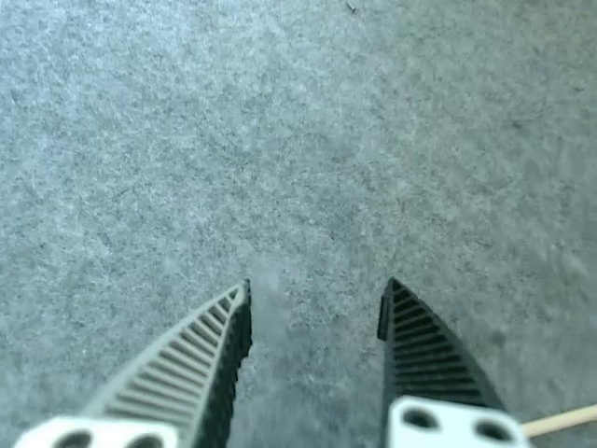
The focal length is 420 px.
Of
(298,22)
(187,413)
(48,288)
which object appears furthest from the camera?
(298,22)

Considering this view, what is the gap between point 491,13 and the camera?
0.248 m

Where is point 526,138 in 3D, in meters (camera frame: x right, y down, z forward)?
(0.119, -0.046, 0.220)

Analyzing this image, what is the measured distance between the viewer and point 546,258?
19.9 centimetres

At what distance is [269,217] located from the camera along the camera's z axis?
7.42 inches

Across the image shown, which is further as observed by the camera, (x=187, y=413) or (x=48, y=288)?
(x=48, y=288)

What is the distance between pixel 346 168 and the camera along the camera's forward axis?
0.202 m

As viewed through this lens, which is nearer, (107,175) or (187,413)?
(187,413)

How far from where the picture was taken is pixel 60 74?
19.8 cm

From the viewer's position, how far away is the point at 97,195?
0.597 feet

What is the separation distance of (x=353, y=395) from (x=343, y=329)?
0.084ft

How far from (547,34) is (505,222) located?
0.130 m

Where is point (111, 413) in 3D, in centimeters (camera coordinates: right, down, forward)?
(-3.5, 3.5, 7.9)

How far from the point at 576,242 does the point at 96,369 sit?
220mm

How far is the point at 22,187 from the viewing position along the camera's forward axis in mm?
179

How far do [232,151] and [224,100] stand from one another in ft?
0.092

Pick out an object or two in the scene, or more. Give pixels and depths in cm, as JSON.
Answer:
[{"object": "chopstick", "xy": [560, 422], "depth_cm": 17.5}]

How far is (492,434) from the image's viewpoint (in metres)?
0.073
